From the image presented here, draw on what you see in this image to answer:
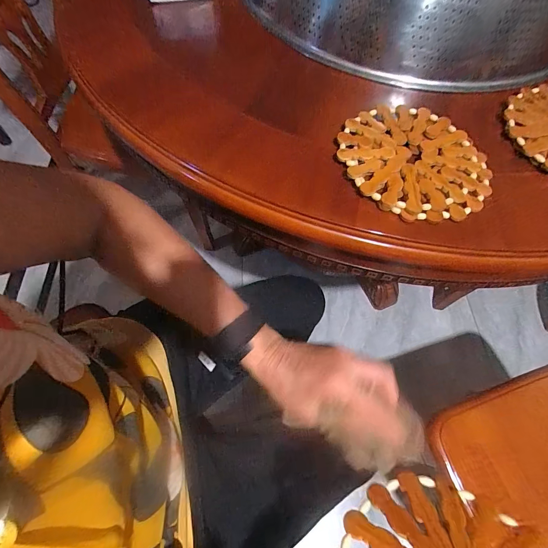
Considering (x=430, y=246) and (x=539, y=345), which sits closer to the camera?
(x=430, y=246)

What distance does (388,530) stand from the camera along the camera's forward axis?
24.3 centimetres

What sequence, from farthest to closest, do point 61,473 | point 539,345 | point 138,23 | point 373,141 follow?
point 539,345 → point 138,23 → point 373,141 → point 61,473

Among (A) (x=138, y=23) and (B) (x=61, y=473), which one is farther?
(A) (x=138, y=23)

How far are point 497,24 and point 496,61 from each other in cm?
4.6

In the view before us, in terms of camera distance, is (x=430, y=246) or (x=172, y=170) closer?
(x=430, y=246)

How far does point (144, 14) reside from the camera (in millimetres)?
501

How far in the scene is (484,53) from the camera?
41.7cm

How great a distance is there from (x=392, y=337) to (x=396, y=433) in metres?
0.781

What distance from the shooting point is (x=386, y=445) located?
0.972 feet

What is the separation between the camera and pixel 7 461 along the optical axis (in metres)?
0.164

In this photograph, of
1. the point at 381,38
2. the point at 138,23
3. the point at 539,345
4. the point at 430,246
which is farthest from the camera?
the point at 539,345

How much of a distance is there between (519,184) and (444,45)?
0.665 ft

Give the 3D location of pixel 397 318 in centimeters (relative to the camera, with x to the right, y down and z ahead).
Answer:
(41.3, 14.9, 106.1)

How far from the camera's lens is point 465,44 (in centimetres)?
40.6

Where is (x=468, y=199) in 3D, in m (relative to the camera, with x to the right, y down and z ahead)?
(0.213, -0.081, 0.346)

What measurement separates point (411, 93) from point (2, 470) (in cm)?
56.1

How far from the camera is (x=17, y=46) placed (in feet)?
2.373

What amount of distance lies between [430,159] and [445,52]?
0.168 meters

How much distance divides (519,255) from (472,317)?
0.836 metres

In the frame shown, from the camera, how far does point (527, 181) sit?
0.372 metres

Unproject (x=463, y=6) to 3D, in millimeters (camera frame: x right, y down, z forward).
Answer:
(229, -322, 382)

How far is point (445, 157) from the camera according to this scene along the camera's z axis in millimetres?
367
